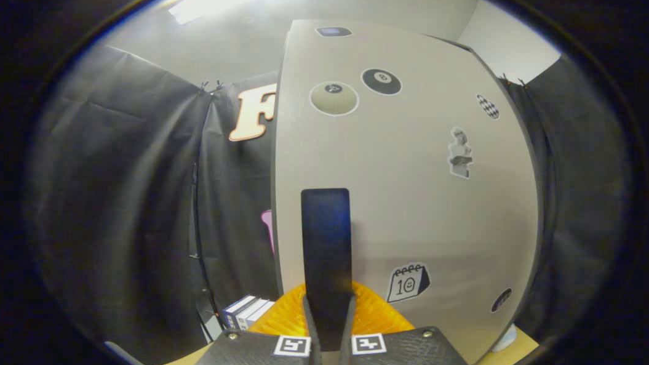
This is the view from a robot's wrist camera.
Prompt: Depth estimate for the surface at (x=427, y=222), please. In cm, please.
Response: 15.7 cm

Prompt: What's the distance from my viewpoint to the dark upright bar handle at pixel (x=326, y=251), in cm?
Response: 10.8 cm

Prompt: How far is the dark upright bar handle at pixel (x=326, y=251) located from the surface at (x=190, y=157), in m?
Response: 0.601 m

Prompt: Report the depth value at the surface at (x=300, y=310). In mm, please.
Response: 90 mm

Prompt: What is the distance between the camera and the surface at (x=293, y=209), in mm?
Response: 152 mm

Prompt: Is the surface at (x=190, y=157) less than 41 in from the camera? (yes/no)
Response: yes

